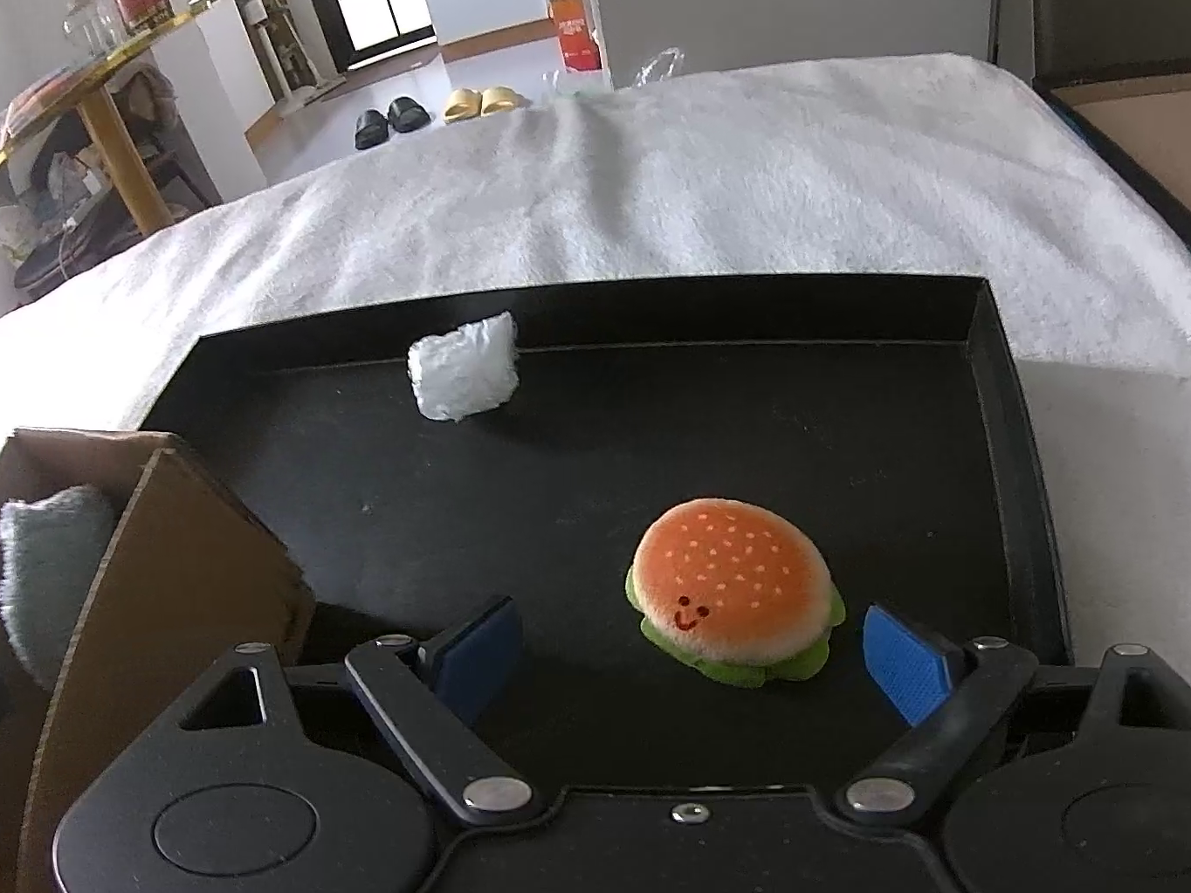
Operator: In a mirrored, selfie-style preview of this shot, which way from the white soft pouch is the plush hamburger toy: left or right?
Robot: left
Operator: In which direction, leftward or rightward from the camera, would a sideways sweep of the plush hamburger toy bring it into contact with the white soft pouch?
Robot: leftward
Operator: If the only one of the plush hamburger toy and the white soft pouch left unmoved is the one nearest the lens, is the plush hamburger toy left unmoved?
Robot: yes
Operator: If you index the photo as a matrix with rows counted from the top, does the white soft pouch sit in a later row than the plush hamburger toy?
Robot: no
